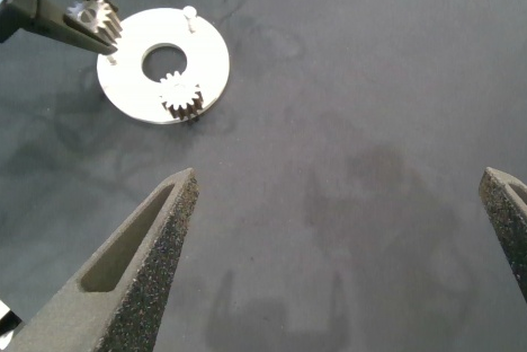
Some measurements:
**Question:** If you read the image row by row starting at the bottom edge, which of the white disc or the gear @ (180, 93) comes up first?
**Answer:** the gear

**Question:** Is the gear lost if only the right half of the frame is kept?
**Answer:** yes

**Question:** In a per-half count of items, which half's total, right or left, does the white disc not add to?
**Answer:** right

**Question:** Pushing a blind up over this picture from the bottom, which disappears first: the gear or the white disc?
**Answer:** the gear

